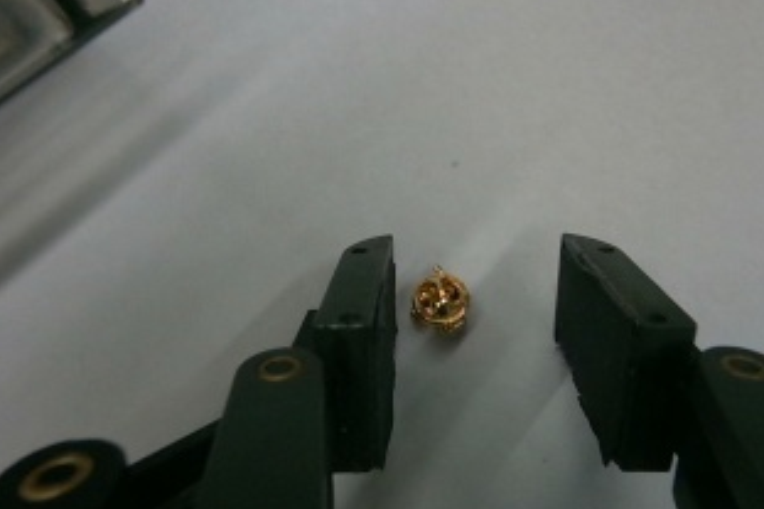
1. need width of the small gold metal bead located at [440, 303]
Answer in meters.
0.011 meters
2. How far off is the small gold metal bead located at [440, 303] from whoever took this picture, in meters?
0.111 meters
